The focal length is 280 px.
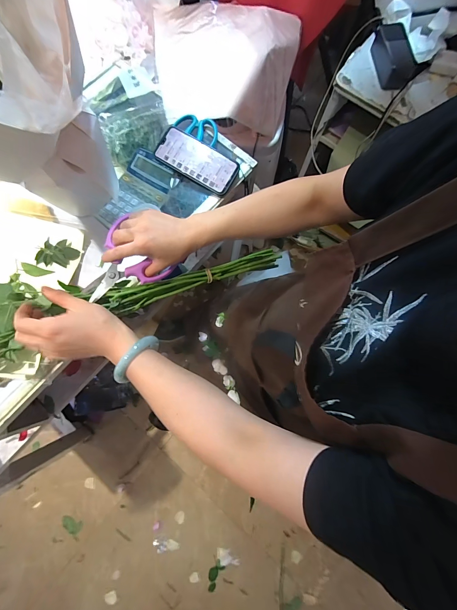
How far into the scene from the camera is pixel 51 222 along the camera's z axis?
1.622 ft

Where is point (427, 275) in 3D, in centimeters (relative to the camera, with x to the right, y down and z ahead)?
(15.6, -2.4, 22.2)

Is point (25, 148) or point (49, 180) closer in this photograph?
point (25, 148)

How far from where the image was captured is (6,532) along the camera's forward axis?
1119 mm

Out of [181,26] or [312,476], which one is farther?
[181,26]

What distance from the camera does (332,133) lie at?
83.8cm

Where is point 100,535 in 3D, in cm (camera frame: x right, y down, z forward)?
(-51.1, 91.0, 112.9)

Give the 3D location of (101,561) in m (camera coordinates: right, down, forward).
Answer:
(-0.497, 0.990, 1.109)

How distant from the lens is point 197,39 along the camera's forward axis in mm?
648

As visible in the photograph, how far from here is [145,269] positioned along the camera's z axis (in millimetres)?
426

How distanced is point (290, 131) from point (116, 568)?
2.262m

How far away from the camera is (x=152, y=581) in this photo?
111.1cm

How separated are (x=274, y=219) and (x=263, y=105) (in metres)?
0.475

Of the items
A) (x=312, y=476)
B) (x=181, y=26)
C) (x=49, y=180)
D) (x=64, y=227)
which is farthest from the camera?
(x=181, y=26)

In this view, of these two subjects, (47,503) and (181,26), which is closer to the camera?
(181,26)

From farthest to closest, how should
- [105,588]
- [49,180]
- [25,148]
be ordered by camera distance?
[105,588] > [49,180] > [25,148]

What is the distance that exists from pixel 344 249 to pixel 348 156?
72.3 cm

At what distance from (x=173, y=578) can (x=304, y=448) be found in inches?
50.39

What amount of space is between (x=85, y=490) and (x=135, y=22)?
1.687 metres

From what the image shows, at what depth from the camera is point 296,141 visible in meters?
1.599

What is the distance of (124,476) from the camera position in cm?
116.9

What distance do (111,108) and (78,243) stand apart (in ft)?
1.021

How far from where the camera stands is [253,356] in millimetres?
496
